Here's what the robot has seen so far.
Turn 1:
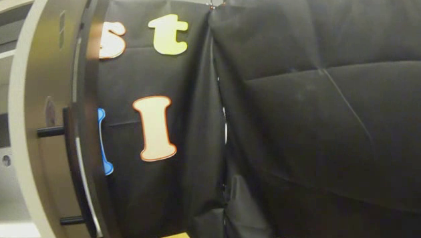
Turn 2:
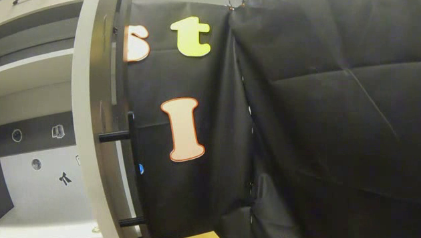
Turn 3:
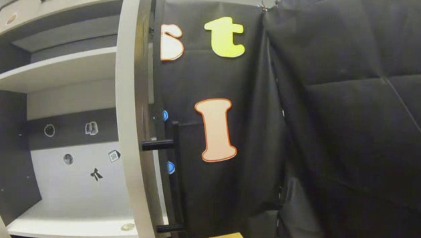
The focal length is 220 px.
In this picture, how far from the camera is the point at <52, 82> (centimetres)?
44.7
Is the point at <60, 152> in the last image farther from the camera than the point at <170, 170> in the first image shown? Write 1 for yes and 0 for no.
0
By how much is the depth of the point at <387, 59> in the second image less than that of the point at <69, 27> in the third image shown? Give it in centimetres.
9.4
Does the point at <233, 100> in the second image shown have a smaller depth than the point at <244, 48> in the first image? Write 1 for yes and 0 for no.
0
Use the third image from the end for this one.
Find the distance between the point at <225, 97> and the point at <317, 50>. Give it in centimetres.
52.6
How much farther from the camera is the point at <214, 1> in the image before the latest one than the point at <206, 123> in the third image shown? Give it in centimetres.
19.6
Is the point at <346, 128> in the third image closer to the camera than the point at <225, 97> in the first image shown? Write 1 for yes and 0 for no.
1
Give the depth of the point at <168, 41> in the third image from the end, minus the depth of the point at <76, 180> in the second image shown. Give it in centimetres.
50.2
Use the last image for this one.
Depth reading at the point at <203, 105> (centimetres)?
91.7
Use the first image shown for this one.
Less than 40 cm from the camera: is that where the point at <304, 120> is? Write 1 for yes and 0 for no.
0
